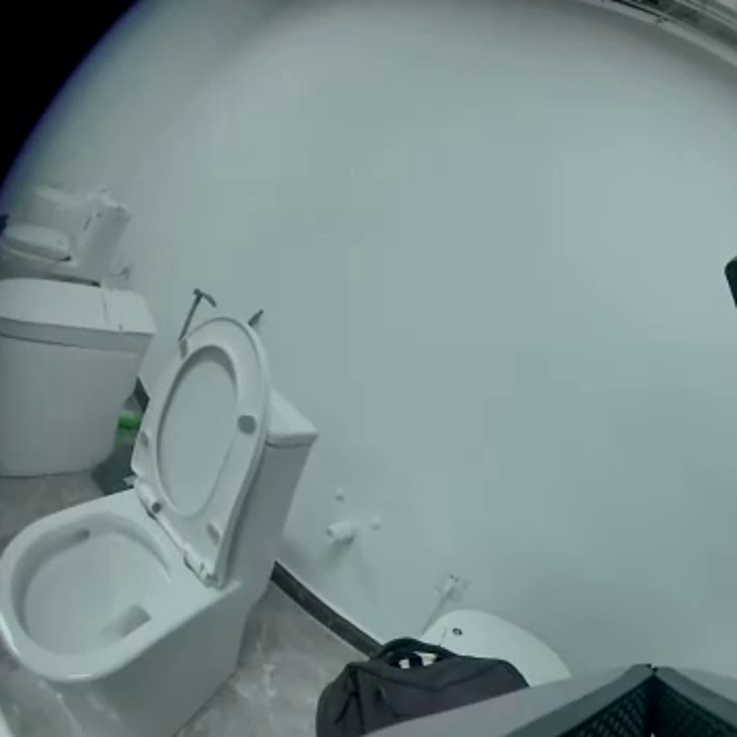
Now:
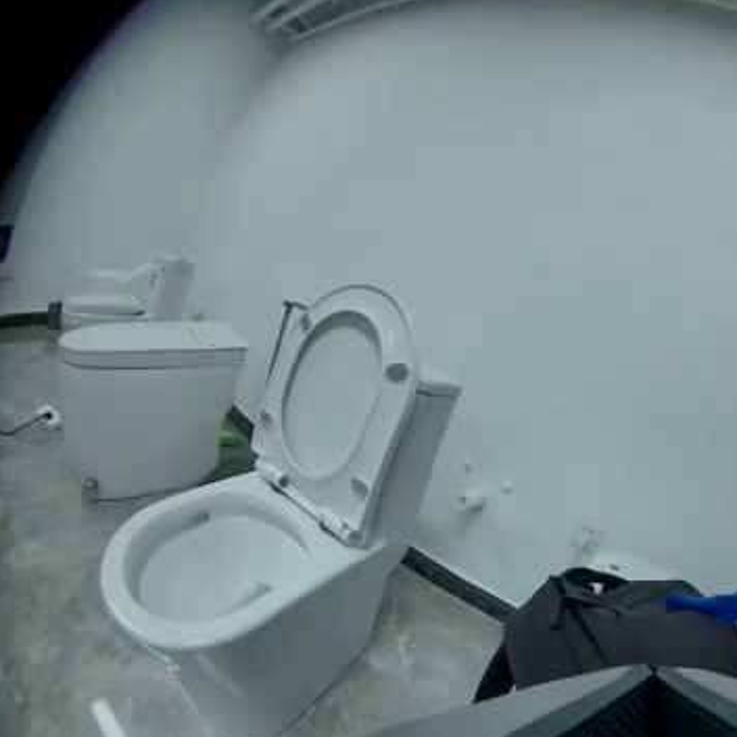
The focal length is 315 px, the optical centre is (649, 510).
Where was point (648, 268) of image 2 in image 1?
[539, 314]
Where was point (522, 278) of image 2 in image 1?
[415, 307]
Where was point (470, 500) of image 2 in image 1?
[338, 533]
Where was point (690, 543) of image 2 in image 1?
[555, 600]
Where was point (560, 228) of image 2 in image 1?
[461, 259]
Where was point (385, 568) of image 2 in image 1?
[245, 603]
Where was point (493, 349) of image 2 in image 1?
[375, 379]
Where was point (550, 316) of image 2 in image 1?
[434, 352]
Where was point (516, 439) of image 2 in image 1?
[387, 476]
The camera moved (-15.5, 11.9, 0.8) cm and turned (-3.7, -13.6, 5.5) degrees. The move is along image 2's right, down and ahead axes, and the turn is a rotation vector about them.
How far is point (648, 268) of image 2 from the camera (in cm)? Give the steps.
In image 1: (539, 314)
Lens distortion: too large to triangulate
Estimated depth ≈ 72.7 cm
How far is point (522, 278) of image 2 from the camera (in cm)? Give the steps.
In image 1: (415, 307)
Lens distortion: too large to triangulate
Estimated depth ≈ 73.3 cm
